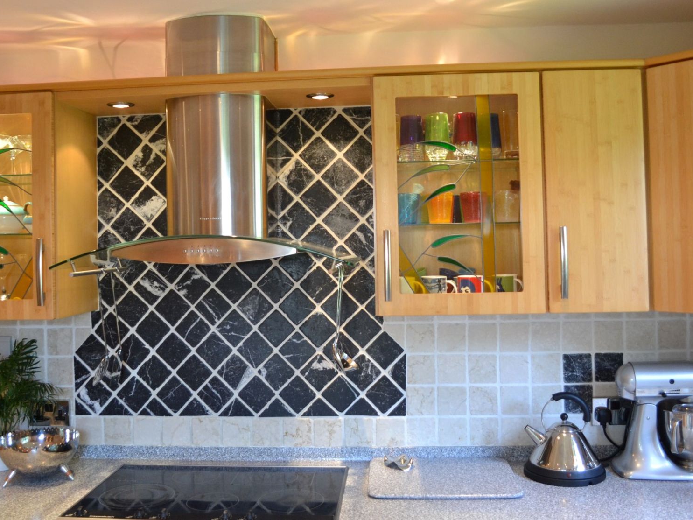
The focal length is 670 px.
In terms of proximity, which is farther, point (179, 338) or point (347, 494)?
point (179, 338)

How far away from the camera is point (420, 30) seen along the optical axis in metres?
2.40

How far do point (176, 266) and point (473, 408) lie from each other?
3.95 feet

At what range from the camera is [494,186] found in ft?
6.89

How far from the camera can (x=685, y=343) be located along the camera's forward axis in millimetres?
2357

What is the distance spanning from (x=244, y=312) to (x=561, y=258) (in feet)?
3.68

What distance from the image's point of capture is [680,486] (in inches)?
80.6

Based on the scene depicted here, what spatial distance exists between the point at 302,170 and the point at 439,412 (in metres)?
1.01

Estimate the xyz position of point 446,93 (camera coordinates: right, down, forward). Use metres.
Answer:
(0.31, -0.52, 2.09)

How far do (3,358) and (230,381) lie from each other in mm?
883

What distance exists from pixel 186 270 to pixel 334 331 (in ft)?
1.95

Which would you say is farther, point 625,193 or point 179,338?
point 179,338

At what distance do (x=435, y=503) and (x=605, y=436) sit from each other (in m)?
0.76

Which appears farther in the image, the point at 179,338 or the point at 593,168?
the point at 179,338

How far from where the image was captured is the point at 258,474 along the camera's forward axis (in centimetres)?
229

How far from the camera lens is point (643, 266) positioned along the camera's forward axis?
207cm

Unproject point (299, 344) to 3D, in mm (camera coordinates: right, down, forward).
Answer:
(-171, 309, 2430)

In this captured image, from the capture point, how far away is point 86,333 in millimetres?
2511

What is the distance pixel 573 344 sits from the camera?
2376 millimetres

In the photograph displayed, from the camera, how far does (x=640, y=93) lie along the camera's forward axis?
208 centimetres

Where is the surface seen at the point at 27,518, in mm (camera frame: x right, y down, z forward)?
(-918, 746, 1909)
